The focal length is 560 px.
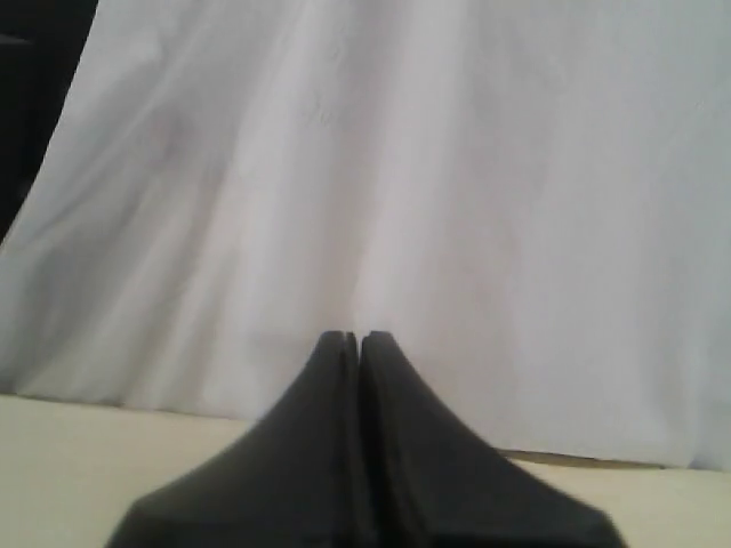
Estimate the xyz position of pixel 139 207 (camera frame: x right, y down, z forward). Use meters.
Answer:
(-0.239, -0.044, 0.604)

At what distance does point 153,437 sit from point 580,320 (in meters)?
0.537

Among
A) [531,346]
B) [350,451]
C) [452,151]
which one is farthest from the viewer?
[531,346]

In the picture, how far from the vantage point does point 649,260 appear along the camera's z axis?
0.731 meters

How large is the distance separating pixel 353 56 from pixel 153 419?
476 mm

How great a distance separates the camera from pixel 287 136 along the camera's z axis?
2.041 ft

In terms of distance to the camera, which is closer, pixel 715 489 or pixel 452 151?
pixel 452 151

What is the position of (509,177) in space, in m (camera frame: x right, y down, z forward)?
(0.177, -0.086, 0.681)

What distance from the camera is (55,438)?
585 mm

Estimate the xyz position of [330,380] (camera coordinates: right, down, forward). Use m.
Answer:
(-0.005, 0.022, 0.092)

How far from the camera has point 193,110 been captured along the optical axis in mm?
593

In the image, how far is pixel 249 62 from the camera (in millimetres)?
593

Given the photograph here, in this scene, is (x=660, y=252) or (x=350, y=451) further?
(x=660, y=252)

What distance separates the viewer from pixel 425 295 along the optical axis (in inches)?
27.21

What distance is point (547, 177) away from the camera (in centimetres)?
68.9

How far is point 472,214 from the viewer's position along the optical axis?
68.1 centimetres

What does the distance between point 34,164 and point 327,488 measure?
2.404 ft

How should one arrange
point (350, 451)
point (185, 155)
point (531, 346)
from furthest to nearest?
point (531, 346), point (185, 155), point (350, 451)

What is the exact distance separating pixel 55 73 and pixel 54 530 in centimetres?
48.7

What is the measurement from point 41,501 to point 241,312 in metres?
0.257

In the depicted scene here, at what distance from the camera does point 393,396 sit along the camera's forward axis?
8.7 centimetres

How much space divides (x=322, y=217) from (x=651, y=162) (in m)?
0.417

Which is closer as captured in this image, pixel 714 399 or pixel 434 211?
pixel 434 211
